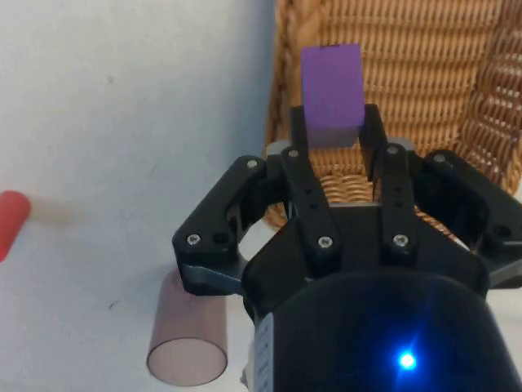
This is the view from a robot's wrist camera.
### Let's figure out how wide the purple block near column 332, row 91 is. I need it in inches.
1.0 inches

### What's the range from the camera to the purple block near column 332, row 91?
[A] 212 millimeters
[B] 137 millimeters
A

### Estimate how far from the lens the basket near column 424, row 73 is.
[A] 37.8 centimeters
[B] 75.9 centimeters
A

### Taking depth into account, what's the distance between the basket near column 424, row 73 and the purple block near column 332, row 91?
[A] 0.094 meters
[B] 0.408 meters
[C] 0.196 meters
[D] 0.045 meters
C

